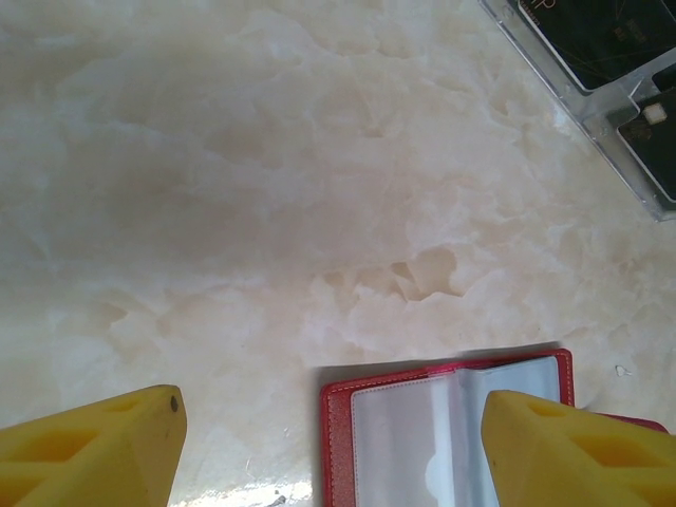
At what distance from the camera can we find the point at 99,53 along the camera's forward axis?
166 mm

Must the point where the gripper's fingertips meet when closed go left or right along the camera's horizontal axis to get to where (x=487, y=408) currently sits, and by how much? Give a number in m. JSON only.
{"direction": "right", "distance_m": 0.034}

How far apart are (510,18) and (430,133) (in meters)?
0.096

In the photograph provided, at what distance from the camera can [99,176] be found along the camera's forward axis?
16.4 cm

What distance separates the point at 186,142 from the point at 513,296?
19.1 cm

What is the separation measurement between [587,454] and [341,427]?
0.138m

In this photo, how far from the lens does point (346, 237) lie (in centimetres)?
20.1

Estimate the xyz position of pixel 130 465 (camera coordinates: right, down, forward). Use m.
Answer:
(-0.034, 0.036, 0.070)

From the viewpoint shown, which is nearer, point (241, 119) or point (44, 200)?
point (44, 200)

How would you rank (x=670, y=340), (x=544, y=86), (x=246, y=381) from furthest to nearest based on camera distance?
(x=670, y=340) → (x=544, y=86) → (x=246, y=381)

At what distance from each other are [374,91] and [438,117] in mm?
40

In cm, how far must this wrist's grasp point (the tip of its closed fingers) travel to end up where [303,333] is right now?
9.9

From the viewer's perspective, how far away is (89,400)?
159 mm

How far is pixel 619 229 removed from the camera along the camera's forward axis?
27.3cm

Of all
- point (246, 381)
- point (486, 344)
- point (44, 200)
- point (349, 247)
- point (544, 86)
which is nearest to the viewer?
point (44, 200)

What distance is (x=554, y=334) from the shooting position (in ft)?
0.811

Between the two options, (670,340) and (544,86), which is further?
(670,340)

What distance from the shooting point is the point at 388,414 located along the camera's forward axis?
0.649 feet

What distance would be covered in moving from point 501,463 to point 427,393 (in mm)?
124

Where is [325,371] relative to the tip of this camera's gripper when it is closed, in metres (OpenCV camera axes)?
(-0.003, 0.019, 0.101)

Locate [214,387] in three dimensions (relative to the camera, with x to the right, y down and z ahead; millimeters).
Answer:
(-49, 55, 176)

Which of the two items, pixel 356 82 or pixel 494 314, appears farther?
pixel 494 314

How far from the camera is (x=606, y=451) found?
0.070 m

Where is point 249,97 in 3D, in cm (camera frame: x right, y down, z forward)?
(-3.7, -7.2, 18.7)

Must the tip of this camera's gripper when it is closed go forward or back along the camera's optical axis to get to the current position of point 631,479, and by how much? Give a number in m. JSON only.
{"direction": "back", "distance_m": 0.036}

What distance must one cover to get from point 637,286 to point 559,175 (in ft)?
0.322

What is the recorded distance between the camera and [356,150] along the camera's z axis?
20.6 cm
